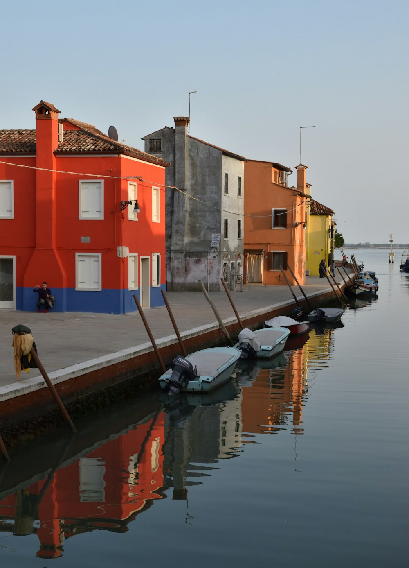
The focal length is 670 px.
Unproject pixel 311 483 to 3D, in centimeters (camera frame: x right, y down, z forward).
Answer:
(161, 301, 1018)

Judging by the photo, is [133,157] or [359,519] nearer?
[359,519]

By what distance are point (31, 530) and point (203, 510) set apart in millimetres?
2250

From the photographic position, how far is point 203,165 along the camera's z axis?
1443 inches

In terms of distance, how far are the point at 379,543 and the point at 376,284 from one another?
1865 inches

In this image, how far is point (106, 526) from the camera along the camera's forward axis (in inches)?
336

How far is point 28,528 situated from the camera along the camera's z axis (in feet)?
28.0

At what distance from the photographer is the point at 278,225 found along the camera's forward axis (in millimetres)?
44250

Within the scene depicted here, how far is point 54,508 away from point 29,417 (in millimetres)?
2584

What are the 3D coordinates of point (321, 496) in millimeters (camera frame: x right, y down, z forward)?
(1672, 3029, 9602)

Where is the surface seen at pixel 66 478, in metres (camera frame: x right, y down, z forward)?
(-2.15, 3.03, 10.53)

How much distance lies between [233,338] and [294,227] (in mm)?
22066

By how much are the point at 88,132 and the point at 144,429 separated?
49.9 ft

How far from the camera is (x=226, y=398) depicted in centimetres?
1664

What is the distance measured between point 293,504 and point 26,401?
4863 millimetres

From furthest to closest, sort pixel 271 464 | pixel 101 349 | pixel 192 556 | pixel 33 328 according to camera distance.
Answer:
pixel 33 328, pixel 101 349, pixel 271 464, pixel 192 556

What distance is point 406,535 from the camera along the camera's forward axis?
827 cm

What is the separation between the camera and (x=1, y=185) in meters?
25.1

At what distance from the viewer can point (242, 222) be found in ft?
135

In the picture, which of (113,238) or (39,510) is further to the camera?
(113,238)

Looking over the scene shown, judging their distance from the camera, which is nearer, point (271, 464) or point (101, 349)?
point (271, 464)

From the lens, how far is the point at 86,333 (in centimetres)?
1880

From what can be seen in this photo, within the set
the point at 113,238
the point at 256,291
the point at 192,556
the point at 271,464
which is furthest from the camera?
the point at 256,291
